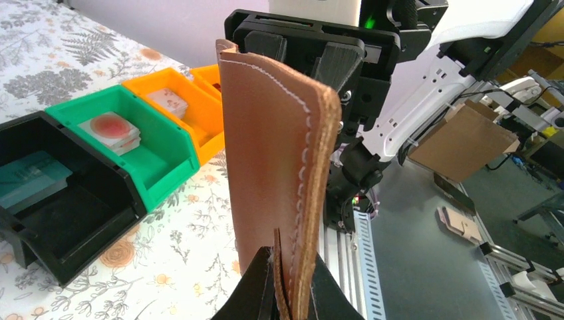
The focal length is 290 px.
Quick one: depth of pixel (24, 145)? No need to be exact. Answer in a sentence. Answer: Along the camera's viewing axis, pixel (24, 145) is 14 inches out.
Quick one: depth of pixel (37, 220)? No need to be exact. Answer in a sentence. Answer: Along the camera's viewing axis, pixel (37, 220) is 14 inches out.
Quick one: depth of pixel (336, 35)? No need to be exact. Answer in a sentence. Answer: Along the camera's viewing axis, pixel (336, 35) is 6 inches out.
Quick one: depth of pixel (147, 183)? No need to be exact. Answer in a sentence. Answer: Along the camera's viewing axis, pixel (147, 183) is 18 inches out.
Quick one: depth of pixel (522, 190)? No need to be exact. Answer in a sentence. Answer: Along the camera's viewing axis, pixel (522, 190) is 136 inches out.
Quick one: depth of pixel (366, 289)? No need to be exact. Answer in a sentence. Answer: Along the camera's viewing axis, pixel (366, 289) is 20 inches out.
